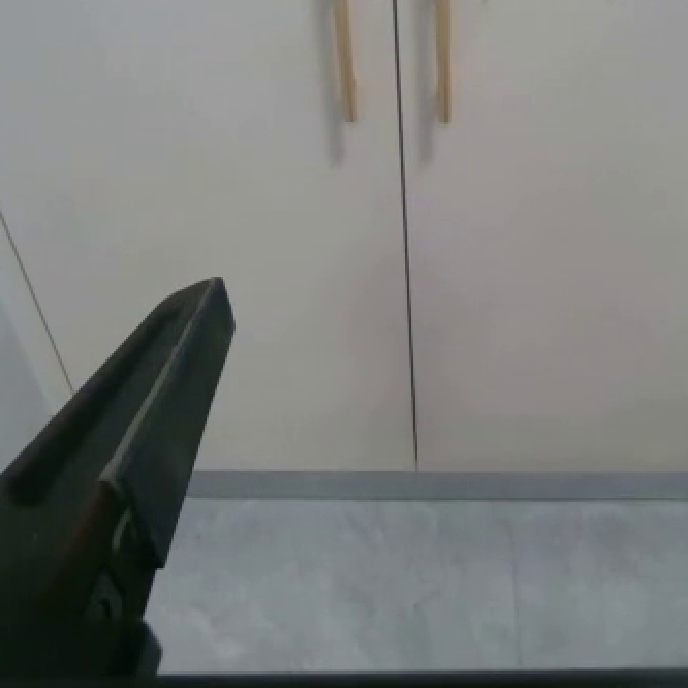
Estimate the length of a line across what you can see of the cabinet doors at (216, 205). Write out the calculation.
Real size ~ 39.1 cm
Opposite edges: (3, 214), (400, 198)
Size in pixels = sqrt((400 - 3)**2 + (214 - 198)**2) = 397 px
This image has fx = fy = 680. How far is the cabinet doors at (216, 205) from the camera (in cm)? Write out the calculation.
Depth = focal length * real size / size in pixels = 680 * 39.1 / 397 = 67.0 cm
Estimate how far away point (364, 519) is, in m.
0.955
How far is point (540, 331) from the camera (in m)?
0.742
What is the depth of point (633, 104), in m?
0.593
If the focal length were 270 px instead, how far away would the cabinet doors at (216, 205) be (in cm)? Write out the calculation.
Depth = focal length * real size / size in pixels = 270 * 39.1 / 397 = 26.6 cm
